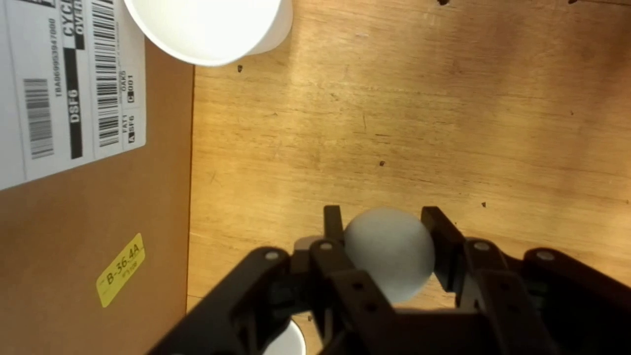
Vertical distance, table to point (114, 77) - 11.5 cm
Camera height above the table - 30.7 cm
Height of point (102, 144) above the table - 12.6 cm
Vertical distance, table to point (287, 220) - 0.0 cm
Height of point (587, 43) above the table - 0.0 cm
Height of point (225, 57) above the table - 10.9 cm
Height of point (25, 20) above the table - 16.8 cm
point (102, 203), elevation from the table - 12.7 cm
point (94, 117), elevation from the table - 13.2 cm
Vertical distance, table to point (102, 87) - 12.5 cm
